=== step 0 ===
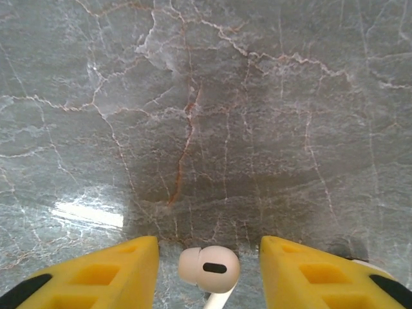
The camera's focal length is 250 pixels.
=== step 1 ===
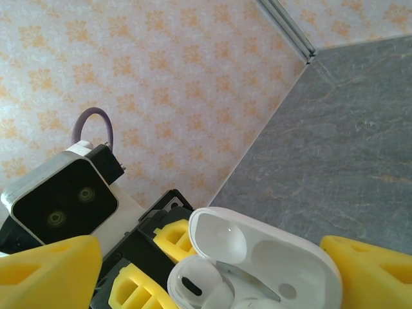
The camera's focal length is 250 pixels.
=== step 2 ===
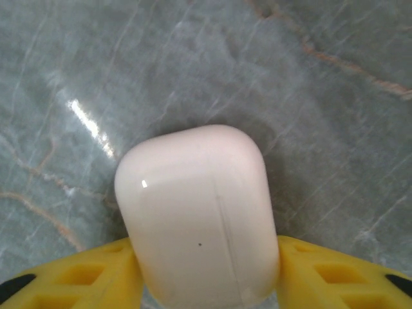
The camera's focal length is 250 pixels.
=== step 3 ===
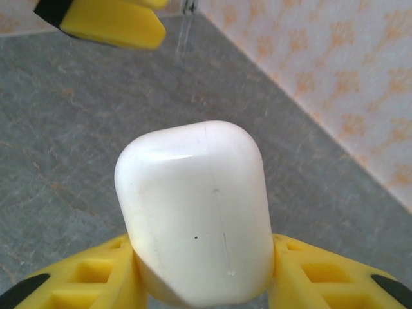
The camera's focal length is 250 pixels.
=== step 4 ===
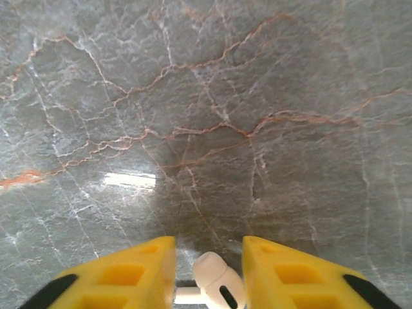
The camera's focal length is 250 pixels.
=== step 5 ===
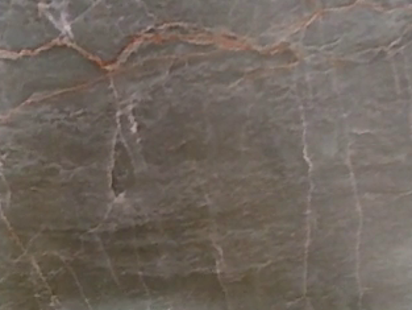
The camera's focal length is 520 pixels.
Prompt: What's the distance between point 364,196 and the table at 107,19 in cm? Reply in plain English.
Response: A straight line from point 364,196 to the table at 107,19 would be 5.5 cm long.

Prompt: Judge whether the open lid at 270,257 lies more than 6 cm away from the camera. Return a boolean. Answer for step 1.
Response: True

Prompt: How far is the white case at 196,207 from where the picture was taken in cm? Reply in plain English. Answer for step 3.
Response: The range from the camera to the white case at 196,207 is 7.5 cm.

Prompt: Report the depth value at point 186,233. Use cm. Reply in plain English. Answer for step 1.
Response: From where the picture was taken, point 186,233 is about 13.4 cm away.

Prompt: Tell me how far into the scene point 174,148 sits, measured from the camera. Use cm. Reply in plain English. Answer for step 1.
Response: The depth of point 174,148 is 74.3 cm.

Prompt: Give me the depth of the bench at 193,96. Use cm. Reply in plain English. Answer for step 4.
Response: Seen from the camera, the bench at 193,96 lies at a depth of 7.6 cm.

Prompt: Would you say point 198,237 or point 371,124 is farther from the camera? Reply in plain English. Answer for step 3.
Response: Measured from the camera, the farther of point 198,237 and point 371,124 is point 371,124.

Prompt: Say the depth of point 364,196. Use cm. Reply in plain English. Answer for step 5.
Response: The camera is separated from point 364,196 by 9.8 cm.

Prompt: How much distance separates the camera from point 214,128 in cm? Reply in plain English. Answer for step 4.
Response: In camera coordinates, point 214,128 has a depth of 7.9 cm.

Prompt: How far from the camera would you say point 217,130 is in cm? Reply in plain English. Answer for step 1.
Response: The camera sees point 217,130 at a depth of 78.0 cm.

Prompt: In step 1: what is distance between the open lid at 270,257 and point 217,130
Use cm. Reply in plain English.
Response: Going straight from the open lid at 270,257 to point 217,130 covers 70.7 cm.

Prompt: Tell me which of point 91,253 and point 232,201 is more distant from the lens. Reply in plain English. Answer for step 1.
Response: Comparing point 91,253 with point 232,201, the object at greater depth is point 232,201.

